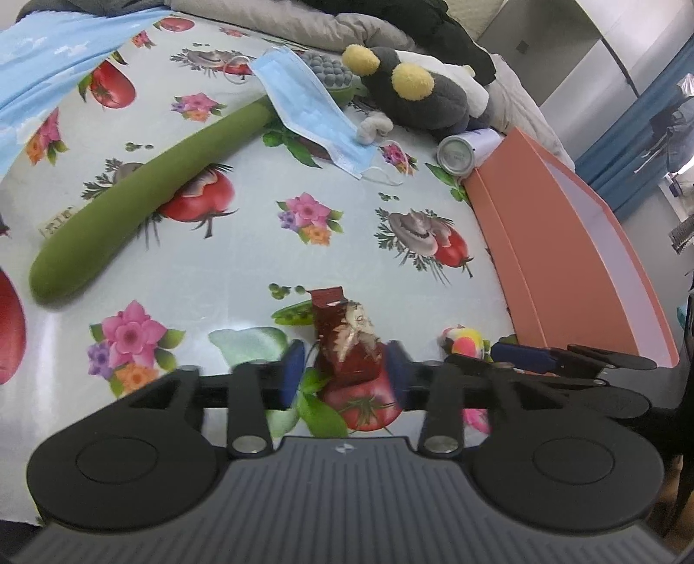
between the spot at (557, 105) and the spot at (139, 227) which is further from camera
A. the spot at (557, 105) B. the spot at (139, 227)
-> A
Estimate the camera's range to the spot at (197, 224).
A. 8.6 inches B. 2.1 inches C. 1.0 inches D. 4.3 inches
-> A
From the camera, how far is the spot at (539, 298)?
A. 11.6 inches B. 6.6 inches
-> A
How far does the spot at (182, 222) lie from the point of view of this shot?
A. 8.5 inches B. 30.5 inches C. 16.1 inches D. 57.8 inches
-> A
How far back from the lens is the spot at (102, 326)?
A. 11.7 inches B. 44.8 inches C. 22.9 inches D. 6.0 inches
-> D
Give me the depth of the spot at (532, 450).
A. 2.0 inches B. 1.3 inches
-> A
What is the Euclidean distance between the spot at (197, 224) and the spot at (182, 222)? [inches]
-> 0.4 inches
